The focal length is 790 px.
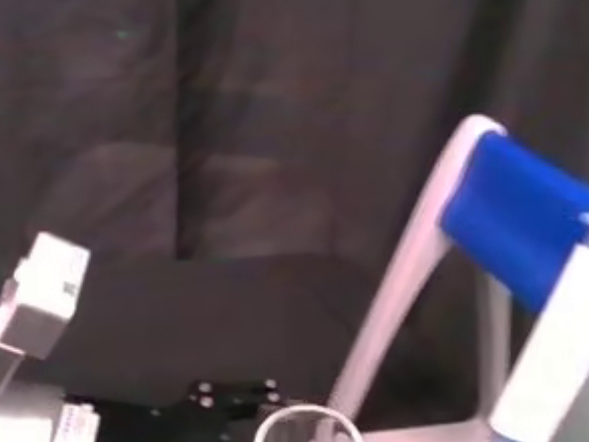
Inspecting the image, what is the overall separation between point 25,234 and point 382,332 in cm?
43.2

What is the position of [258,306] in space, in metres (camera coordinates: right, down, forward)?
(-0.038, 0.088, 0.806)

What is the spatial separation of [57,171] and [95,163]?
39mm

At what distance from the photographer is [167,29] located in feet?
2.498

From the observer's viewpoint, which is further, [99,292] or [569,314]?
[99,292]

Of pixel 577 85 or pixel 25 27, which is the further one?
pixel 577 85

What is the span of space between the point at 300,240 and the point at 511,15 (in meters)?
0.327

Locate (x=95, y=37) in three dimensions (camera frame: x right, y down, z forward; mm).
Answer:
(-188, -173, 742)

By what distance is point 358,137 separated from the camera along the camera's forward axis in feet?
2.861

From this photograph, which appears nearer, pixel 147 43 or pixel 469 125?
pixel 469 125

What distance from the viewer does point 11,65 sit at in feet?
2.398

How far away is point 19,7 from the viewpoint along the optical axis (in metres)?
0.711

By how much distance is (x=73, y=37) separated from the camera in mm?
735

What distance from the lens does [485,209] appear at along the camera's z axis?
0.489 meters

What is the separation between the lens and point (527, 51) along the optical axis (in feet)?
2.778

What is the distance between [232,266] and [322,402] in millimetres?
251

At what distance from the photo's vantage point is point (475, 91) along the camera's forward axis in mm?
869

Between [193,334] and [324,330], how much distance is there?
0.419ft

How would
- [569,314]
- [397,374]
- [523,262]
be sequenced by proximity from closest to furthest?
[569,314] < [523,262] < [397,374]

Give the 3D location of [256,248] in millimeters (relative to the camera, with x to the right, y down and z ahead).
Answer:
(-45, 32, 908)

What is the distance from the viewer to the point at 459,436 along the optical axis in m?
0.632

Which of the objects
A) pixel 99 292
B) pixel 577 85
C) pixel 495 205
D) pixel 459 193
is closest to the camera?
pixel 495 205

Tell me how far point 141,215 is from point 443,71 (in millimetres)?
352
